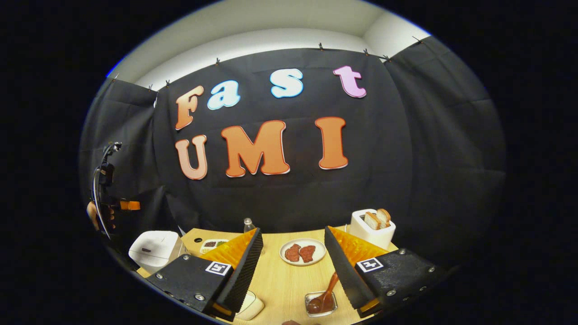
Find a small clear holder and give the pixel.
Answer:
(320, 303)

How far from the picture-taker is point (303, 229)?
809 millimetres

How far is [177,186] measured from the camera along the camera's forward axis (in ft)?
2.76

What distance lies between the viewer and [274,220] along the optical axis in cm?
81.2

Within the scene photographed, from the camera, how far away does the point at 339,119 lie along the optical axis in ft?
2.43

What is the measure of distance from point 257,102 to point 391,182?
0.98 m

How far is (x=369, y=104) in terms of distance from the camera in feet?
2.37

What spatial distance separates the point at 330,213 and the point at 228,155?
0.71 m

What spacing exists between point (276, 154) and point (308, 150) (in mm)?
172

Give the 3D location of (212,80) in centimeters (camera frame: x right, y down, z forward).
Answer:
(-55.3, -68.5, 73.6)

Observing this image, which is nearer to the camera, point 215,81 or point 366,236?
point 366,236

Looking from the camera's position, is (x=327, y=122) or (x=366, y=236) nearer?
(x=366, y=236)

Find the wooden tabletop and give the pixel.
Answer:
(280, 280)

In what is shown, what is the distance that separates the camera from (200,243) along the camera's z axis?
1.993 feet

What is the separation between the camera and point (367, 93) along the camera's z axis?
2.346 ft

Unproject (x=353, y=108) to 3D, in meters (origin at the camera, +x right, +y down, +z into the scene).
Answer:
(0.369, -0.384, 0.730)

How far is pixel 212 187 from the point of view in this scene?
0.81 m

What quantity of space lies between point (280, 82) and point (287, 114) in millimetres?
247
